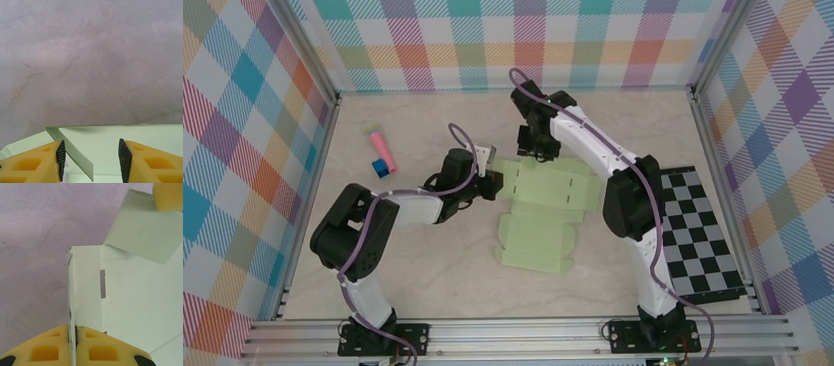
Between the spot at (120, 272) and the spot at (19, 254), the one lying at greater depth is the spot at (19, 254).
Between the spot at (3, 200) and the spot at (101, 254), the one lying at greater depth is the spot at (3, 200).
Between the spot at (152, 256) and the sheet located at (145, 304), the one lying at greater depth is the sheet located at (145, 304).
